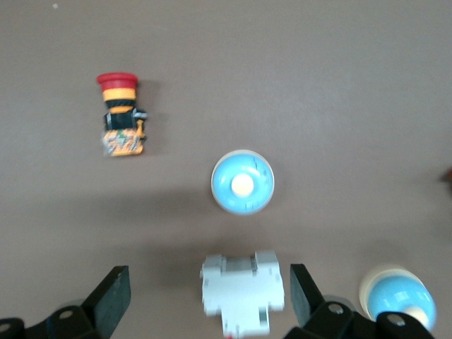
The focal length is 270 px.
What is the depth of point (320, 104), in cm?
27.9
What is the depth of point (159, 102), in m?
0.284
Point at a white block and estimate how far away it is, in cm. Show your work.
Location: (242, 289)
Endpoints: (202, 299), (284, 292)
Apparent size = √((284 − 202)² + (299 − 292)²) = 82 px
Physical size ≈ 7.8 cm
Distance = focal length × physical size / apparent size = 270 × 7.8 / 82 = 25.7 cm
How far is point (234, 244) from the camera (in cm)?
29.1
